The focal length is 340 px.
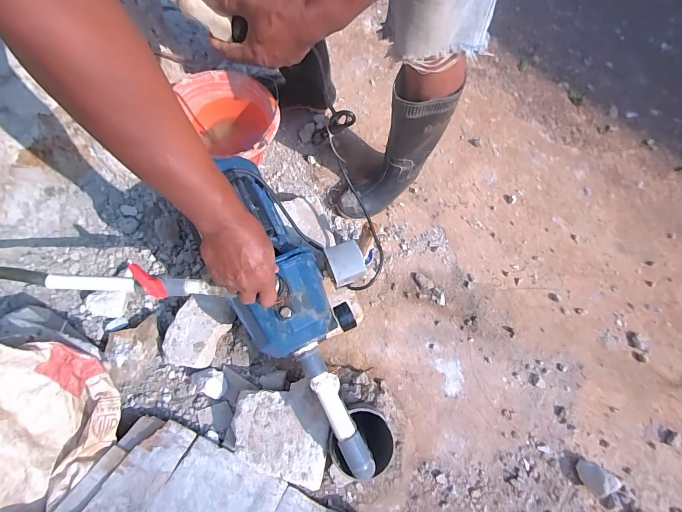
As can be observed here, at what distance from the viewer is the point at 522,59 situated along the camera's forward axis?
110.8cm

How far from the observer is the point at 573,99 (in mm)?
1097

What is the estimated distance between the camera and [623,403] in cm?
87.6

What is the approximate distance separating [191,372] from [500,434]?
0.751 m

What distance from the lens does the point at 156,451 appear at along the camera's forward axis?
2.180 feet

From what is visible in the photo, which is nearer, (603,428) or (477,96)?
(603,428)

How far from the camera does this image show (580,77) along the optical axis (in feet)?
3.657

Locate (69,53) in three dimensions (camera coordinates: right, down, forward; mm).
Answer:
(-183, -136, 229)

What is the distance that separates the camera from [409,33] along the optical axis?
0.492 metres

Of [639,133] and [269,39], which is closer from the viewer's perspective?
[269,39]

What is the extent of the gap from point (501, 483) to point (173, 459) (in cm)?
72.6

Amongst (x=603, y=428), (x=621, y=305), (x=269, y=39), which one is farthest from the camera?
(x=621, y=305)

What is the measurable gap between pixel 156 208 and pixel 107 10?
28.43 inches

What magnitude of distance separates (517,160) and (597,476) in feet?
2.762

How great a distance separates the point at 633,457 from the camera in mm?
835

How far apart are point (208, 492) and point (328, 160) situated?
2.761 feet

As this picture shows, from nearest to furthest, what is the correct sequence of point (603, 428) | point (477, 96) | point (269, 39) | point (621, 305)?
point (269, 39)
point (603, 428)
point (621, 305)
point (477, 96)

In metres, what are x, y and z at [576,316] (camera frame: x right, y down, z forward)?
(0.649, 0.167, 0.936)

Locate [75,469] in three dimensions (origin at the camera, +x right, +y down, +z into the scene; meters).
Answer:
(-0.475, 0.383, 0.610)

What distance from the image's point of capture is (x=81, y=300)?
815 mm

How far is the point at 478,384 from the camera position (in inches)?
33.72

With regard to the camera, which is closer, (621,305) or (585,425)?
(585,425)

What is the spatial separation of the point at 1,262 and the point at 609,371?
1.510 metres
